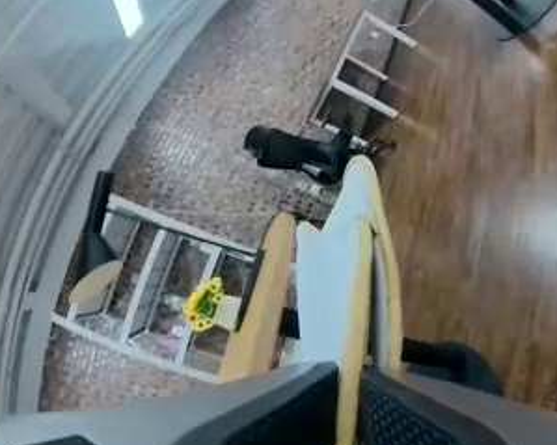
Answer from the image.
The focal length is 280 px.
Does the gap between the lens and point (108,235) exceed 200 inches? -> No.
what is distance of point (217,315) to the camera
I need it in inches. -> 36.2 inches.
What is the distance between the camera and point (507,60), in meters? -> 1.029 meters.
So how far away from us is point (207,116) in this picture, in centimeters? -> 314.0 centimeters.
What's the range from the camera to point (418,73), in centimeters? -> 231.5 centimeters.
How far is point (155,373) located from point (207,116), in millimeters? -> 2693 millimeters.
